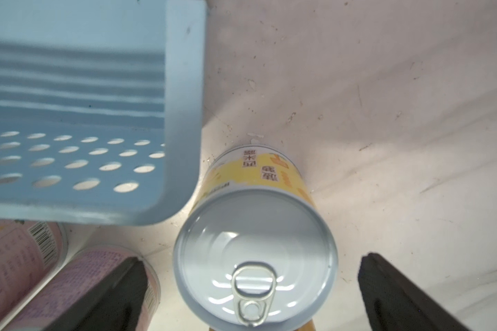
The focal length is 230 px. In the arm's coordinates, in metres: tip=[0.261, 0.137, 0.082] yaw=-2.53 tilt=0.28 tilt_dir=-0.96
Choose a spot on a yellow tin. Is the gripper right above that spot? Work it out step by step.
Yellow tin: at (256, 220)
Where the gripper would land: (252, 248)
Offset right in the picture ≈ 0.002 m
Offset up in the picture ≈ 0.013 m
Picture right, in the arm's axes = (cos(yaw), sin(yaw)) = (cos(-2.53), sin(-2.53)) = (-0.819, -0.574)
Picture up, in the arm's axes = (-sin(yaw), cos(yaw)) = (0.574, -0.819)
Move = offset right × picture right + offset up × picture up = 0.002 × (-0.819, -0.574) + 0.013 × (0.574, -0.819) = (0.006, -0.012) m
Target = tip + move = (0.261, 0.137) + (0.006, -0.012) = (0.267, 0.125) m
Distance to move = √(0.006² + (-0.012)²) = 0.013 m
Lined up (within 0.02 m)? 0.013 < 0.02, so yes
